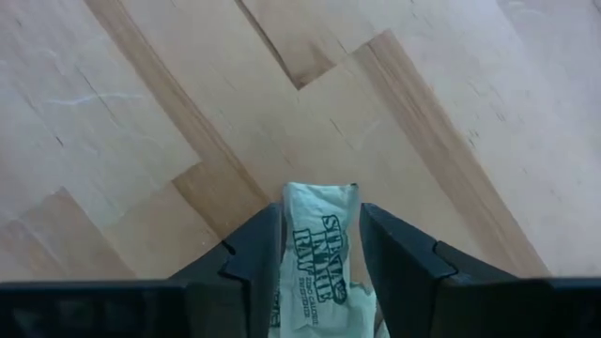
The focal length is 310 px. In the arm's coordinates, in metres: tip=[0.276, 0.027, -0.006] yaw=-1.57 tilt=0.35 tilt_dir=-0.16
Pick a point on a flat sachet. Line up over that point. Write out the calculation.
Flat sachet: pixel (319, 238)
Going straight down, the gripper lands at: (328, 219)
Error right in the image ~ -0.004 m
Error up in the image ~ -0.006 m
Image right, in the arm's axes = (cos(yaw), sin(yaw)) = (cos(-1.57), sin(-1.57)) = (0.001, -1.000)
Image up, in the arm's axes = (-sin(yaw), cos(yaw)) = (1.000, 0.001)
Move = error right * image right + error up * image up = -0.004 * (0.001, -1.000) + (-0.006) * (1.000, 0.001) = (-0.006, 0.004) m
New position = tip + move = (0.276, 0.027) + (-0.006, 0.004) = (0.270, 0.031) m
Distance to move = sqrt((-0.006)**2 + 0.004**2) = 0.007 m
Lined up to begin with (within 0.02 m)? 0.007 < 0.02, so yes
